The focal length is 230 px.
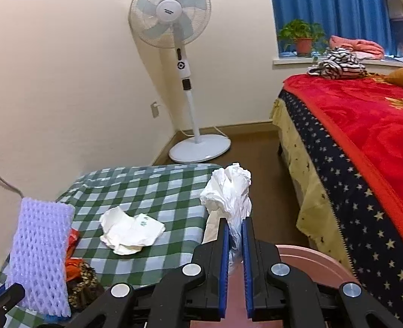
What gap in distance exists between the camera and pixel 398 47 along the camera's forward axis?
1430 millimetres

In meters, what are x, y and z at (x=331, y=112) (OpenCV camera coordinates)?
(0.278, -0.115, 0.434)

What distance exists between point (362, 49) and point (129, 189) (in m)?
1.680

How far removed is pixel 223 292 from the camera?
2.79 inches

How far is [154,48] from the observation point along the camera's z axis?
54.44 inches

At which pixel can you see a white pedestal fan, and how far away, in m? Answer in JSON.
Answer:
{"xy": [175, 21], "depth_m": 1.055}

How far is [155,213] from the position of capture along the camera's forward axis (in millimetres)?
455

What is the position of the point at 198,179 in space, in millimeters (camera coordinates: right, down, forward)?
(-7, 36, 530)

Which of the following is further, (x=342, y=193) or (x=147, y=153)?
(x=147, y=153)

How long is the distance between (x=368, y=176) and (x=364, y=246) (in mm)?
90

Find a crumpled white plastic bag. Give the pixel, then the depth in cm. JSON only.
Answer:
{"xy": [229, 194], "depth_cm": 13.2}

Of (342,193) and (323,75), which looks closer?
(342,193)

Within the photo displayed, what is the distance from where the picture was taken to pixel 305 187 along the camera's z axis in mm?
553

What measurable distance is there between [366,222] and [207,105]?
1.441 meters

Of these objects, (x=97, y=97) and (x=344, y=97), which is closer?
(x=344, y=97)

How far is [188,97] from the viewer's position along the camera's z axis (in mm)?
1354

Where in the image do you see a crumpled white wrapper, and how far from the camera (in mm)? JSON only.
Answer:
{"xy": [130, 230], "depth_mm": 399}

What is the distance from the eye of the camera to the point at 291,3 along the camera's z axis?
1.606 m

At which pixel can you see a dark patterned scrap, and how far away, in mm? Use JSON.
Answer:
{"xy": [84, 284], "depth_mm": 287}

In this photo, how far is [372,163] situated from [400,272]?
0.518 feet

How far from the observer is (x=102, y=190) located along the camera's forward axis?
60.2 centimetres
